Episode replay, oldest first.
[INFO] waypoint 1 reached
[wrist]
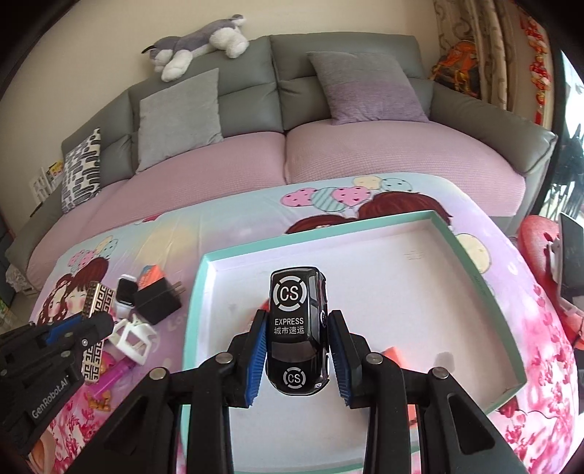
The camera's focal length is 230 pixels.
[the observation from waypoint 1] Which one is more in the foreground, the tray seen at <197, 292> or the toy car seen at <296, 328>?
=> the toy car
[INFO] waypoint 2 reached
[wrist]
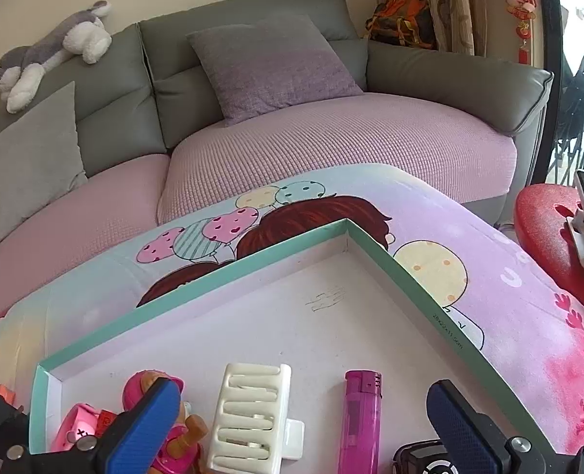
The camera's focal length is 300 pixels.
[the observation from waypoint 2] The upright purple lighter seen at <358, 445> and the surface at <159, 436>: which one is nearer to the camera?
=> the surface at <159, 436>
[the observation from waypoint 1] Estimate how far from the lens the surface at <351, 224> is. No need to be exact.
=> 249 mm
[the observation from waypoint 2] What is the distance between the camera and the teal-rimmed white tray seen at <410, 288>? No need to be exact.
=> 174 mm
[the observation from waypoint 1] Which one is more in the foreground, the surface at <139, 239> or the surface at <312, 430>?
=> the surface at <312, 430>
